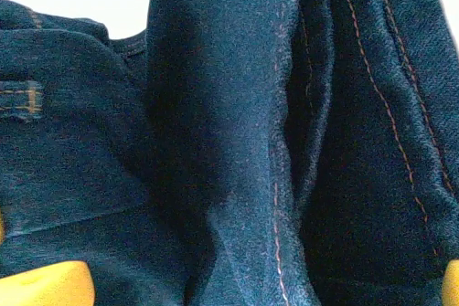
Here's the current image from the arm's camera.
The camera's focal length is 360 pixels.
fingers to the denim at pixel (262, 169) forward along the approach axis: 0.024 m
